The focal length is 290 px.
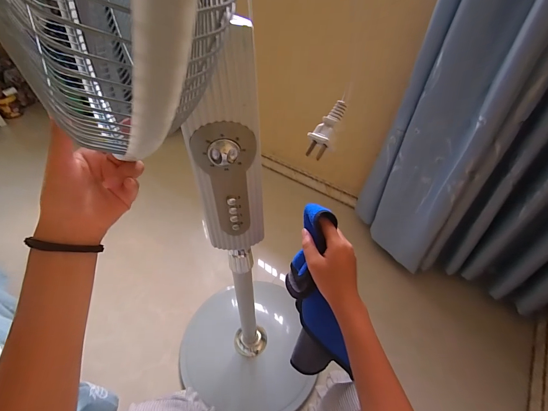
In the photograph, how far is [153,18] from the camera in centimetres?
8.7

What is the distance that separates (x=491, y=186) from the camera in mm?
808

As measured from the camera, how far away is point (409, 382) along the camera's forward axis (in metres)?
0.92

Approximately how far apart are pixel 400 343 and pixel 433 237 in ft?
1.35

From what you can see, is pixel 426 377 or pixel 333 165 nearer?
pixel 426 377

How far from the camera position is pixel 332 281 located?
1.215 feet

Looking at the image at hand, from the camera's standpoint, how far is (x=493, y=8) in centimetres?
62.8

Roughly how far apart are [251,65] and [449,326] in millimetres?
1006

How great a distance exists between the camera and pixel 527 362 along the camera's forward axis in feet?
2.73

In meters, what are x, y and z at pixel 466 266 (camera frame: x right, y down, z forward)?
(0.662, 0.211, 0.984)

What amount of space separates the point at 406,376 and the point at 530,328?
41.0 centimetres

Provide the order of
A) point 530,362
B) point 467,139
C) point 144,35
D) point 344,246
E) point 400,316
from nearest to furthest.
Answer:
point 144,35 → point 344,246 → point 467,139 → point 530,362 → point 400,316

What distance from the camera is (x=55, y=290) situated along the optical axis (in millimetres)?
241

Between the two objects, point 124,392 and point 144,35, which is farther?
point 124,392

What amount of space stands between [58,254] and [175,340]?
2.419ft

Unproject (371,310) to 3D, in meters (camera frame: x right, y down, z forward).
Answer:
(0.394, 0.426, 1.156)

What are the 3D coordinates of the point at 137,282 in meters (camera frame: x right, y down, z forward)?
(-0.487, 0.276, 1.024)

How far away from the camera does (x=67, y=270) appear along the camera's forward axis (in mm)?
248

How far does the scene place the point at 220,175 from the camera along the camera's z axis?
1.291 feet

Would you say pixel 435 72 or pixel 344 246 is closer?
pixel 344 246

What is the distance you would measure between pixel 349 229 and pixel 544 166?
69.8 centimetres

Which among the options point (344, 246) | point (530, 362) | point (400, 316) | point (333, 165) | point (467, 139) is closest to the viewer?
point (344, 246)

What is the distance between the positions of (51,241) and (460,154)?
2.812 ft
